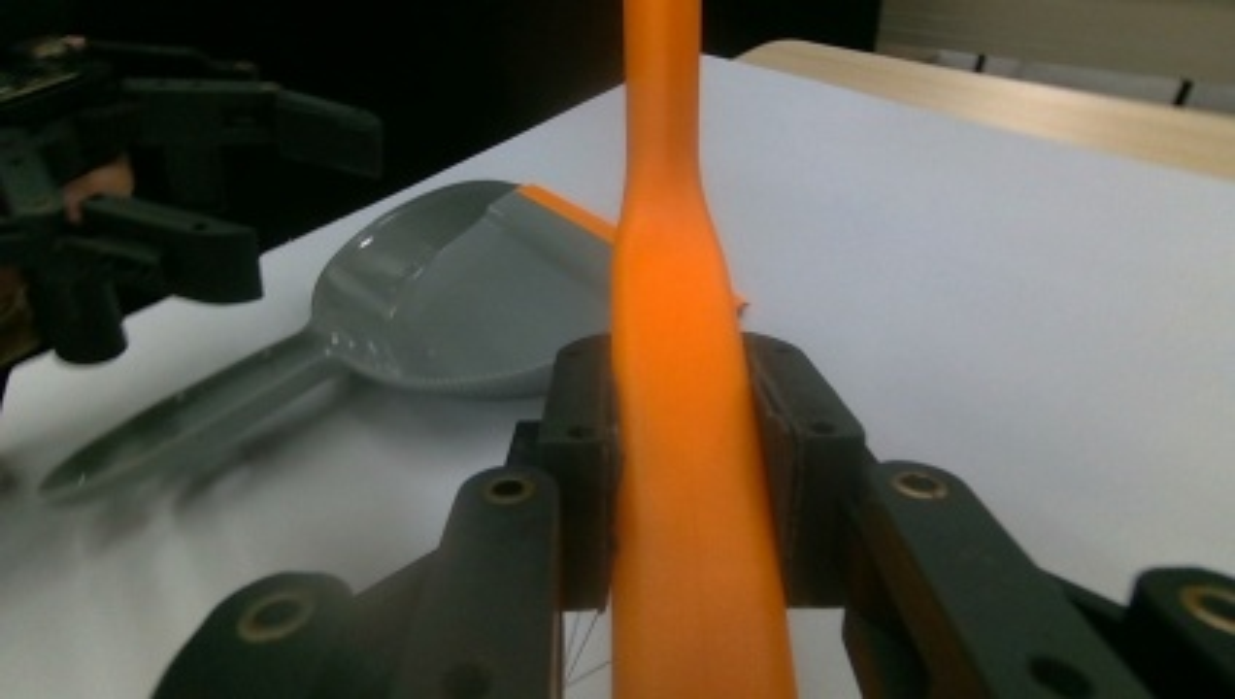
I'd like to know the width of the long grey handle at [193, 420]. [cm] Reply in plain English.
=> Around 2.6 cm, I'd say.
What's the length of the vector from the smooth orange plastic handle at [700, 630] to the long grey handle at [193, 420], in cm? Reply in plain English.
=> Just about 22.8 cm.
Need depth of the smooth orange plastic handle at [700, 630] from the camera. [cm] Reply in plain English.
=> The camera is 6.6 cm from the smooth orange plastic handle at [700, 630].
